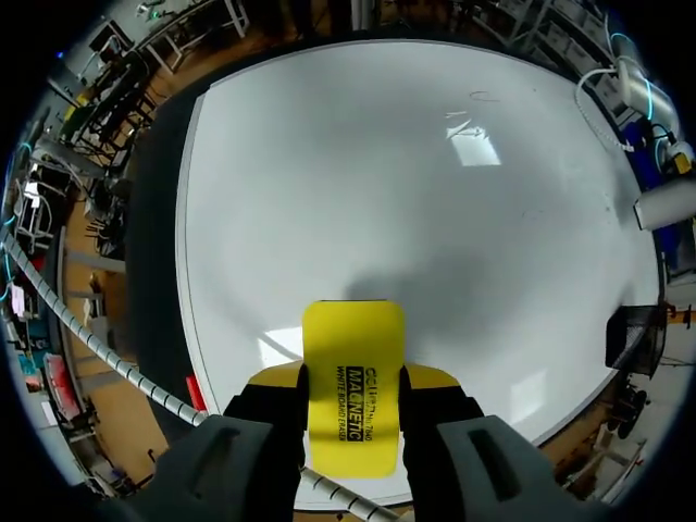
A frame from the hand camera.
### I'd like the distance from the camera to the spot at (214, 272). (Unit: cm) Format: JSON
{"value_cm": 17.9}

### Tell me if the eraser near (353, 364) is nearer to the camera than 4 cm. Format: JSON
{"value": false}

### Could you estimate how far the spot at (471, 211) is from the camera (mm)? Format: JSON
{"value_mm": 176}

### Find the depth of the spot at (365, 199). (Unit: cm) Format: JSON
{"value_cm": 18.1}

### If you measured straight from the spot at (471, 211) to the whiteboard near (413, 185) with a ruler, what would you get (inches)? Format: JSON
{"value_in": 2.2}

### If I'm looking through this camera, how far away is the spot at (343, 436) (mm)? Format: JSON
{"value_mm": 87}

